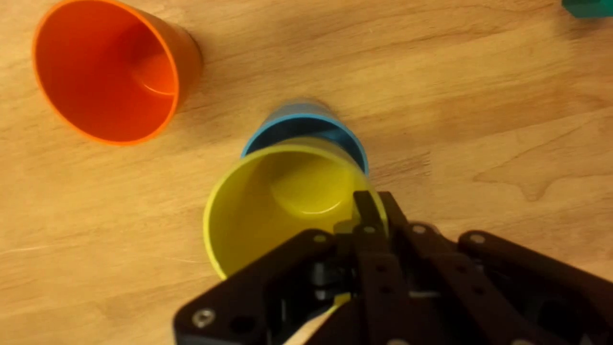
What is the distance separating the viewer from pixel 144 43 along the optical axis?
26.2 centimetres

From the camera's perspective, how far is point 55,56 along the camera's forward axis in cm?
19.9

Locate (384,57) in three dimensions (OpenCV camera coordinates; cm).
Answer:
(5.8, -8.8, 26.6)

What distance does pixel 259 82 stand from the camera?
0.900 feet

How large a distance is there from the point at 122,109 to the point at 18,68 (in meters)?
0.11

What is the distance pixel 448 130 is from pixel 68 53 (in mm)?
270

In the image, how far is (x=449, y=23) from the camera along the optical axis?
0.839 ft

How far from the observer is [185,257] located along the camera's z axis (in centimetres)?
34.1

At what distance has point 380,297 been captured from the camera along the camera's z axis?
0.279ft

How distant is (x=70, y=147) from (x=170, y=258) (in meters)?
0.13

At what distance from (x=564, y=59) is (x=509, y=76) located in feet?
0.13

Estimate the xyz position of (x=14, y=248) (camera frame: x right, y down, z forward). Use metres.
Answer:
(-0.283, 0.072, 0.339)

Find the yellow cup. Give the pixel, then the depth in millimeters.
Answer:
(268, 206), 231 millimeters

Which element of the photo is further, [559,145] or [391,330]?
[559,145]

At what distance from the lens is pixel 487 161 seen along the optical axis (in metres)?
0.30

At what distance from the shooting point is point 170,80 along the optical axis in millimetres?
271

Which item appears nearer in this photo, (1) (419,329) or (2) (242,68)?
(1) (419,329)

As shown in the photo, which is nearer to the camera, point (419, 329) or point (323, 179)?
point (419, 329)
